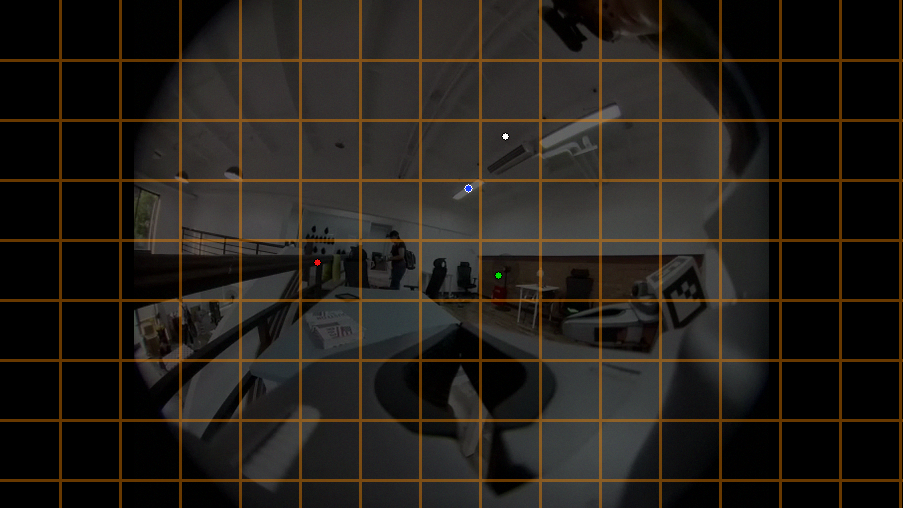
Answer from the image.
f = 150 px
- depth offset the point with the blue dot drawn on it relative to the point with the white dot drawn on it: 103 cm
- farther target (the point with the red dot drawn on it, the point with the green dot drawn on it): the point with the green dot drawn on it
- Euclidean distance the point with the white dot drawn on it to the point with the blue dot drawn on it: 135 cm
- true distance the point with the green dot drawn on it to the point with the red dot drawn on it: 410 cm
